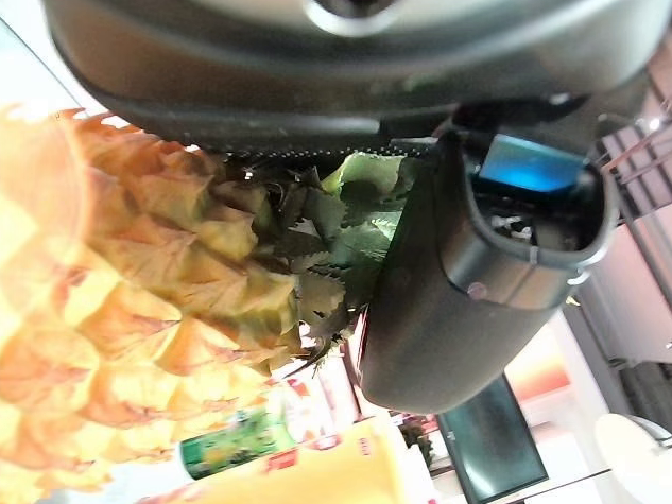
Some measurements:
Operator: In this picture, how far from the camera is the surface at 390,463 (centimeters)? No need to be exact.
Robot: about 20 centimeters
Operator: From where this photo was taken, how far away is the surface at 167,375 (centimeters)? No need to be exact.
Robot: about 8 centimeters
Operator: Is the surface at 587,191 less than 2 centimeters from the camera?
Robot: no
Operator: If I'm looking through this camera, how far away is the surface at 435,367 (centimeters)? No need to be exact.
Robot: about 7 centimeters
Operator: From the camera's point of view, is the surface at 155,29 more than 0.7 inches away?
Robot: yes
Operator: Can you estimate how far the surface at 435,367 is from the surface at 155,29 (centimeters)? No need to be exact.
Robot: about 7 centimeters
